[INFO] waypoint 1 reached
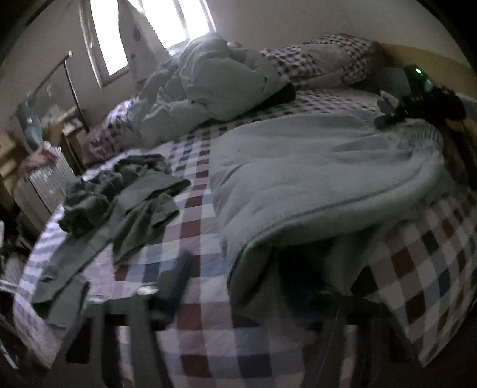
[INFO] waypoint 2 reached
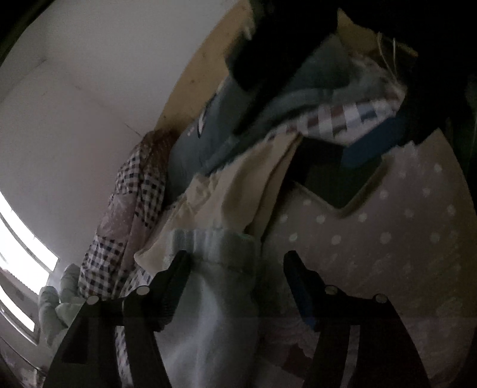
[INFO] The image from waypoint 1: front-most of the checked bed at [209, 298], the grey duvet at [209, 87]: checked bed
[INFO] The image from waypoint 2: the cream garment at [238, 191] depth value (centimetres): 21
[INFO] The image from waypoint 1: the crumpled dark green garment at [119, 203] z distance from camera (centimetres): 27
